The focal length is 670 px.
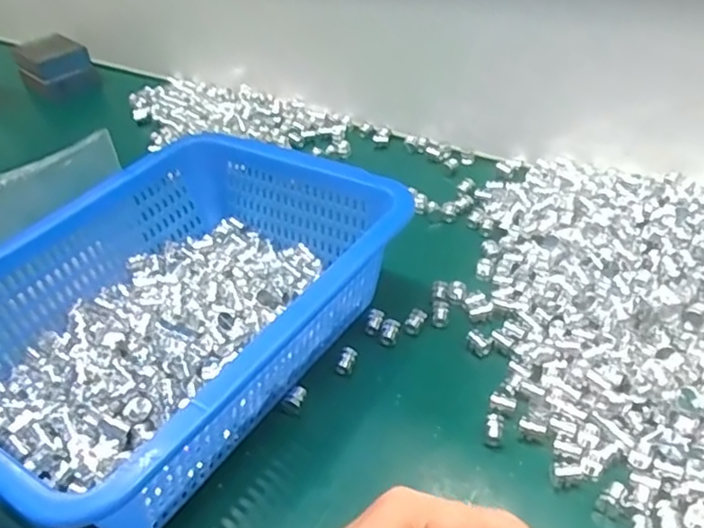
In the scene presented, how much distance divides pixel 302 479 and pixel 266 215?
0.756ft

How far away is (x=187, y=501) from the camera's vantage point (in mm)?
386

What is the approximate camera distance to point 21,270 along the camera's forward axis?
0.462 meters

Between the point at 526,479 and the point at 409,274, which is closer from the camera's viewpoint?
the point at 526,479

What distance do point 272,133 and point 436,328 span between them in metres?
0.353

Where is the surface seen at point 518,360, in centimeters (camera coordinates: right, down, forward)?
(11.2, 6.5, 44.3)

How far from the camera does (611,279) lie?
1.525ft

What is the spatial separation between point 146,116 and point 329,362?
48.6cm

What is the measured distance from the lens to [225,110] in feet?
2.583

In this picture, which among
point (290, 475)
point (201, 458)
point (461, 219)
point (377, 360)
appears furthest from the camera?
point (461, 219)

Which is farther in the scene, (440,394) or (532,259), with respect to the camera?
(532,259)

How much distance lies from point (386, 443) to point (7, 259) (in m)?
0.278

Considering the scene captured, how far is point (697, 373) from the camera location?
0.393 meters

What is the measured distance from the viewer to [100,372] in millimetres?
419

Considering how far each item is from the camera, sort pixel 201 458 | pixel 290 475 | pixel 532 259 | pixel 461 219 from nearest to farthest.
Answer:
pixel 201 458 → pixel 290 475 → pixel 532 259 → pixel 461 219

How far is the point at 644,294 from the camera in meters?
0.441

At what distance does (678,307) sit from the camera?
42.4 centimetres

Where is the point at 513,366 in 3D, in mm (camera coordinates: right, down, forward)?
(107, 68, 440)

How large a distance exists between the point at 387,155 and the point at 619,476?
1.380 feet

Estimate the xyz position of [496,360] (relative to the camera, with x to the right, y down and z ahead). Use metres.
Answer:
(0.099, 0.066, 0.453)

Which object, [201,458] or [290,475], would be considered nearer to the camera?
[201,458]

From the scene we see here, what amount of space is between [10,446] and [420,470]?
0.245 meters

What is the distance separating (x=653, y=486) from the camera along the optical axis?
363 mm
